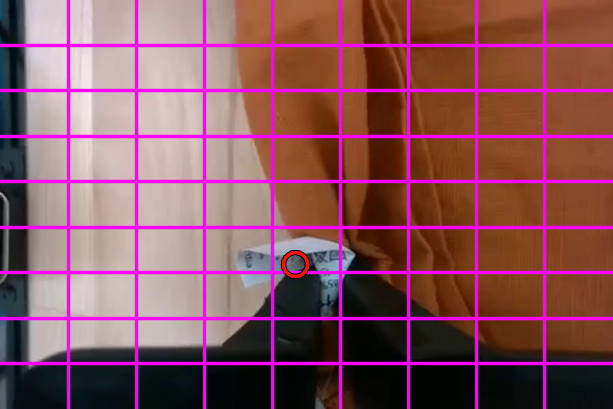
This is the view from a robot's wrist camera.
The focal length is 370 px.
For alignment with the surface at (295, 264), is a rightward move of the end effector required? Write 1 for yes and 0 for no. 0
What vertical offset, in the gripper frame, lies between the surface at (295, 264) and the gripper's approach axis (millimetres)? up by 8
